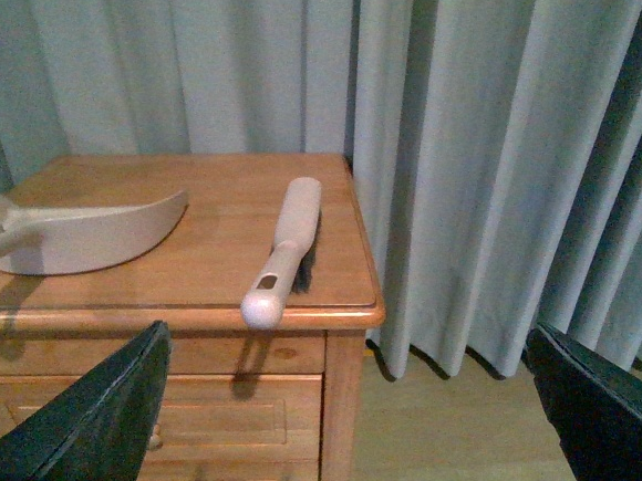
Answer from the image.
[request] Is the point at x=189, y=440 further back in the scene than the point at x=192, y=299? Reply YES or NO.
[reply] YES.
[request] Estimate the real-world distance between the point at x=223, y=212 and the point at x=230, y=437. Measure in cm. Digits only.
[reply] 26.7
[request] distance camera the point at x=271, y=237
Measure in cm. Digits only.
[reply] 50.9
